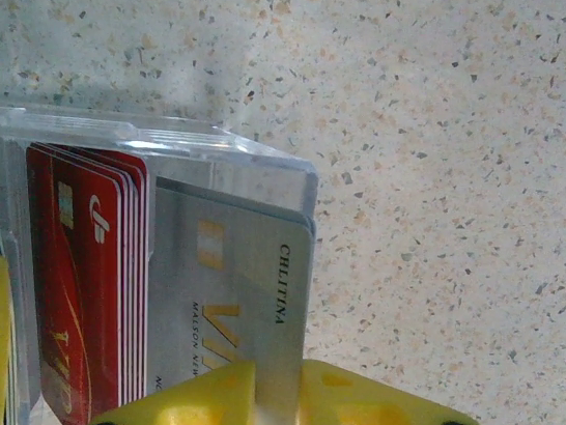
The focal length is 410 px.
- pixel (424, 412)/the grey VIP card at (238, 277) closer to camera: Pixel (424, 412).
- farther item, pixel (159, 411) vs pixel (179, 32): Pixel (179, 32).
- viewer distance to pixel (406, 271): 16.1 centimeters.
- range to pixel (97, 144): 8.8 centimeters.
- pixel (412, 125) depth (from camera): 14.7 centimeters.
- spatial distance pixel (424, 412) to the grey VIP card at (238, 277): 4.5 centimeters.
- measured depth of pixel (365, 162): 14.8 centimeters.
